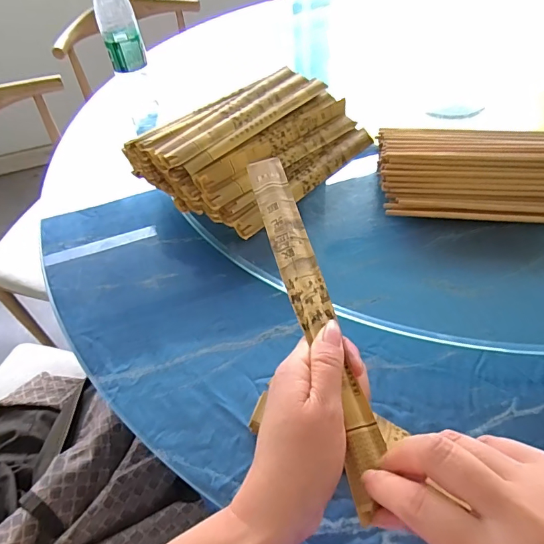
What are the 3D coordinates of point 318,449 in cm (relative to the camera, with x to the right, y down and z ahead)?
(2.4, 9.1, 21.9)

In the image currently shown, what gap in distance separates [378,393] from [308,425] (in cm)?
21.8

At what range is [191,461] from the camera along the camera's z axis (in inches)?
15.27

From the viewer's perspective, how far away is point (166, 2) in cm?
131.3

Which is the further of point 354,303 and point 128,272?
point 128,272

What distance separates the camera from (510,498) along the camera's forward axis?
17.3 centimetres

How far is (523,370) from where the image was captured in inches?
16.63

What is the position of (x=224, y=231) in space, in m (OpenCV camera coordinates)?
(-0.059, -0.050, 0.525)

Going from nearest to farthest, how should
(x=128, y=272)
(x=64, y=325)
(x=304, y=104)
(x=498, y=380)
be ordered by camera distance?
(x=498, y=380)
(x=64, y=325)
(x=128, y=272)
(x=304, y=104)

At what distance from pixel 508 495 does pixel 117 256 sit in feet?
1.66

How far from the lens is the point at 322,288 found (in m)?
0.29

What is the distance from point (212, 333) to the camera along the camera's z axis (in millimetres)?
480

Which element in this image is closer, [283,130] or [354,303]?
[354,303]

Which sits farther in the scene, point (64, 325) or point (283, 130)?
point (283, 130)

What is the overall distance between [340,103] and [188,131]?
227 mm

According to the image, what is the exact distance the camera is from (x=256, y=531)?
0.692 feet

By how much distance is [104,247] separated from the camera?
1.884 feet

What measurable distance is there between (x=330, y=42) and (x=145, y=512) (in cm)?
172.5

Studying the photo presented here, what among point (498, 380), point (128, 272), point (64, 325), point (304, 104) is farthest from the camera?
point (304, 104)

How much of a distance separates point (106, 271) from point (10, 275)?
0.61 metres

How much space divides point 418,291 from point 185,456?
0.995 ft

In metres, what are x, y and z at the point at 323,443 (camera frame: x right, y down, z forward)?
(0.027, 0.089, 0.221)

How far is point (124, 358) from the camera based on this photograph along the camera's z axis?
46.3 cm
